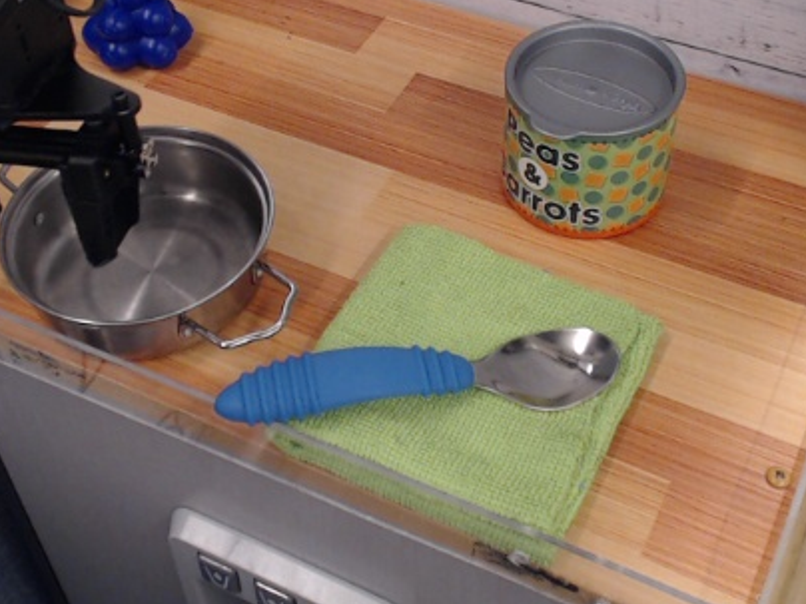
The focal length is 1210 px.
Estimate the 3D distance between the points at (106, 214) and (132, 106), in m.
0.042
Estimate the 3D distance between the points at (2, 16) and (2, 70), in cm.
1.7
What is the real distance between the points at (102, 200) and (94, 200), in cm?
0.3
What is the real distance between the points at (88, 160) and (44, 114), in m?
0.020
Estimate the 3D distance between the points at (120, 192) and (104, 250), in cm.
2.4
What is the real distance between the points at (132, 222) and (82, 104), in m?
0.062
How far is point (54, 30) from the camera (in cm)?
41.2
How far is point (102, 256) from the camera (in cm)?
42.5
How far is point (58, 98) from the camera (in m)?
0.398
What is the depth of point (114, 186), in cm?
41.1
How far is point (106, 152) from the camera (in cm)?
40.3
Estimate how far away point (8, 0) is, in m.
0.383
